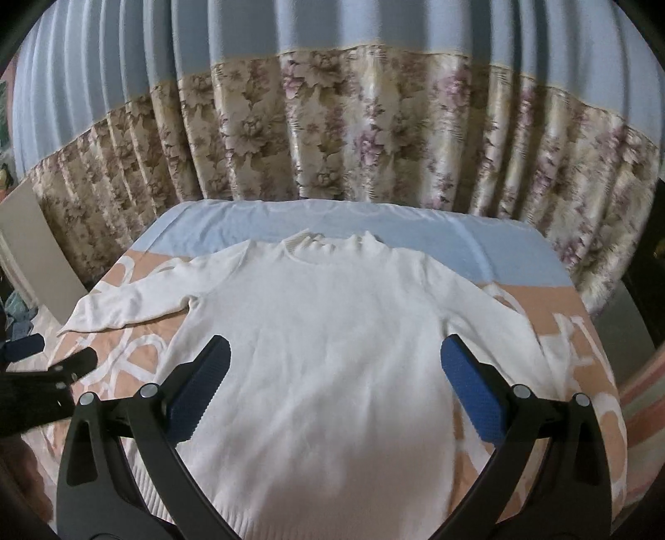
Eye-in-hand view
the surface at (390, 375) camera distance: 10.8 inches
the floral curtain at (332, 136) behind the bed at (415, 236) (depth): 9.2 inches
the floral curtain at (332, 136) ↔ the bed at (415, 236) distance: 17.6 inches
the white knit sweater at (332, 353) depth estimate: 11.9 inches
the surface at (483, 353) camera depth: 11.1 inches
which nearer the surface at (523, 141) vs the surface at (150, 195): the surface at (523, 141)
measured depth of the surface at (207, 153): 29.7 inches
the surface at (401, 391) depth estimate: 10.1 inches
